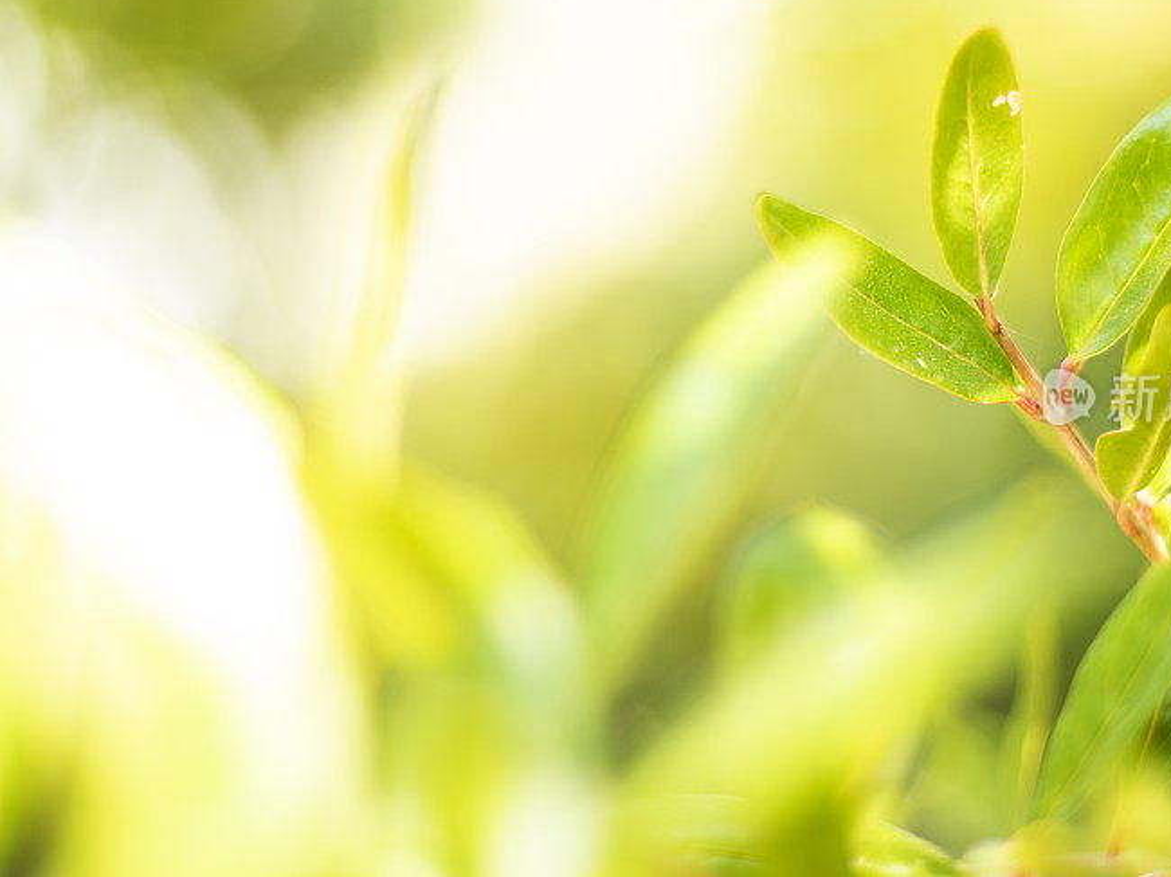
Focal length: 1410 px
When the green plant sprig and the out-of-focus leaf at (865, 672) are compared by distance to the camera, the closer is the out-of-focus leaf.
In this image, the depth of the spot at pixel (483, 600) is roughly 15.2 centimetres.
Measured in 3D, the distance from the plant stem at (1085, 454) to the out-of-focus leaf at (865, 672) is 6.9 centimetres.
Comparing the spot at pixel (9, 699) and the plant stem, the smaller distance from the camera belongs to the spot at pixel (9, 699).
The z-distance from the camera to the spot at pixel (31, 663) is 14.0 centimetres.
